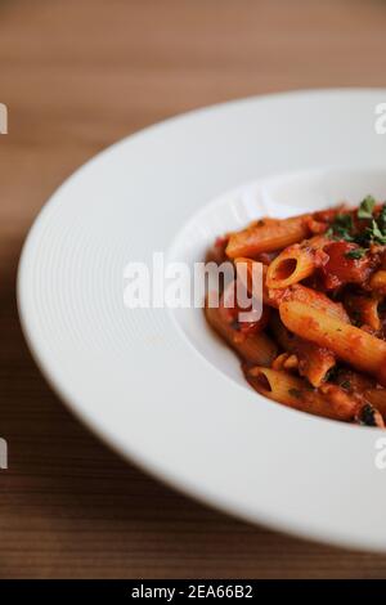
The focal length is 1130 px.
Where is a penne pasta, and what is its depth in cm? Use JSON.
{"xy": [290, 292], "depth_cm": 41.9}
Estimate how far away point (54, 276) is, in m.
0.40
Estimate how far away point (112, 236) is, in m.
0.43
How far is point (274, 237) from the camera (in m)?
0.45
